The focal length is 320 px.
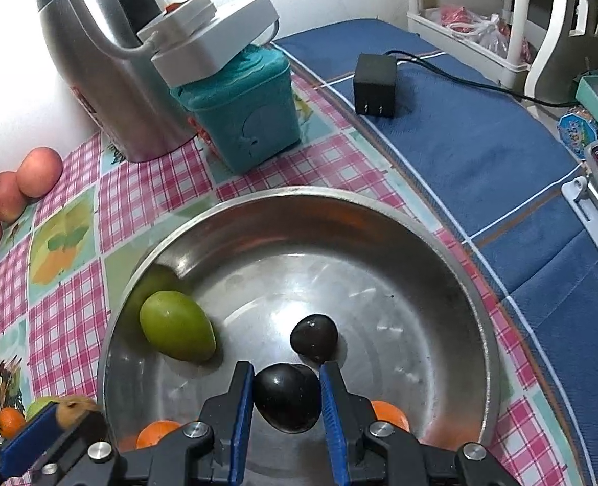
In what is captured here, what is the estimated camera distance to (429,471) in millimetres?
58

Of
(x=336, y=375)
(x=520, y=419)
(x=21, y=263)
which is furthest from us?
(x=21, y=263)

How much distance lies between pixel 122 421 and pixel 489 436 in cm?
21.0

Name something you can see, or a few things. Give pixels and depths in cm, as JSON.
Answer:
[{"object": "dark plum", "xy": [288, 398], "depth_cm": 9.9}, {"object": "green mango", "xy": [176, 325], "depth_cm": 16.8}]

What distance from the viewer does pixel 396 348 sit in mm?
169

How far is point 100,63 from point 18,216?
0.303 meters

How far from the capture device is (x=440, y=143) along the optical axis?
0.804 ft

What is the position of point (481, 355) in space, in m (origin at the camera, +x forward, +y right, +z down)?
(0.131, 0.093, 0.053)

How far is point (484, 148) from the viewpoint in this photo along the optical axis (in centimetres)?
23.6

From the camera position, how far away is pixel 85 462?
0.161 feet

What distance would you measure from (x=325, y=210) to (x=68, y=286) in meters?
0.249

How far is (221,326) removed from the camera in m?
0.197

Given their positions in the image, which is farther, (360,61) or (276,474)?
(360,61)

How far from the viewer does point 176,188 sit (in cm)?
26.9

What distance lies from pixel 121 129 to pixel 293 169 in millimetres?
181

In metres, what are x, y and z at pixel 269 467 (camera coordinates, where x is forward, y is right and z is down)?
(0.146, -0.016, 0.129)

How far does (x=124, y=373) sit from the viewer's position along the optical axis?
0.168 meters

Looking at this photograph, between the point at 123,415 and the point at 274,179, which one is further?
the point at 274,179
